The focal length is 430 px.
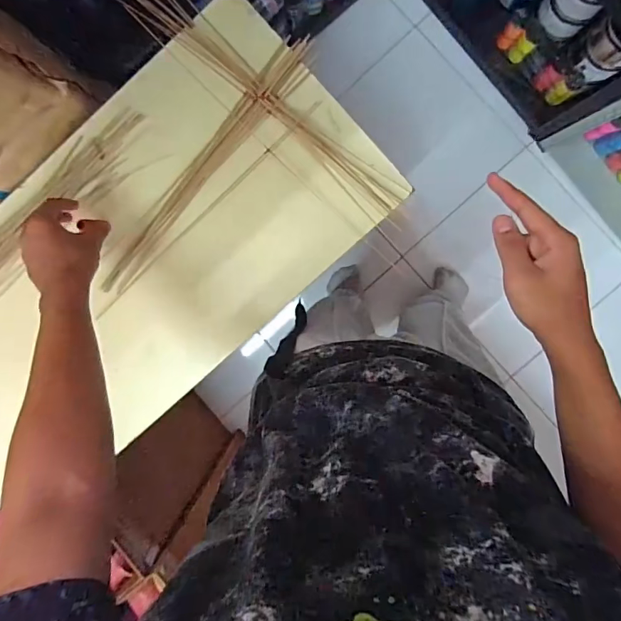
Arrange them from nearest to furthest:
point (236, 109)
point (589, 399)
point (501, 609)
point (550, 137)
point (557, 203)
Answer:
1. point (501, 609)
2. point (589, 399)
3. point (236, 109)
4. point (550, 137)
5. point (557, 203)

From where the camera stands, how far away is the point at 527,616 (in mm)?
209

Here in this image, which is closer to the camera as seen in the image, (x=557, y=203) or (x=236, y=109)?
(x=236, y=109)

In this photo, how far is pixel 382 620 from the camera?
21.2cm

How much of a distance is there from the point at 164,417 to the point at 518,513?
1.792ft

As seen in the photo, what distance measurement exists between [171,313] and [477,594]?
1.798ft

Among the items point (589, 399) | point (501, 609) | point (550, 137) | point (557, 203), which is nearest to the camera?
point (501, 609)

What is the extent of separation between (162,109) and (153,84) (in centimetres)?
3.5

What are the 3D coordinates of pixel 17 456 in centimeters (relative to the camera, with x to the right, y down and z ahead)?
(-23.3, 11.1, 36.3)

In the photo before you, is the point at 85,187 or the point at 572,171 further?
the point at 572,171

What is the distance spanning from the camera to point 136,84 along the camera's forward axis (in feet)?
1.922

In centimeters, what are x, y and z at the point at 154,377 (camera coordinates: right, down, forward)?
(-23.9, 9.4, 68.0)

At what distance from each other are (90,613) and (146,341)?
1.433 ft

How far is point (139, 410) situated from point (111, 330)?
0.128 metres

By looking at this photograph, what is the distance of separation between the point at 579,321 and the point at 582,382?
5.0 cm

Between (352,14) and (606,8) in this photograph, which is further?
(352,14)

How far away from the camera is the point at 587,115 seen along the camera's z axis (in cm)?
106.7

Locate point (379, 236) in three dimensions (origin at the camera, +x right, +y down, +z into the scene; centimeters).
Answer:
(21.9, -24.8, 133.0)

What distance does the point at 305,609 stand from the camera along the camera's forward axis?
0.218 metres

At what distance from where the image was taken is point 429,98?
1.313 meters

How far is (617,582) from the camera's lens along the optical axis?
0.778ft

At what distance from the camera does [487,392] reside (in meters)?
0.465

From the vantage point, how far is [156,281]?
2.136ft
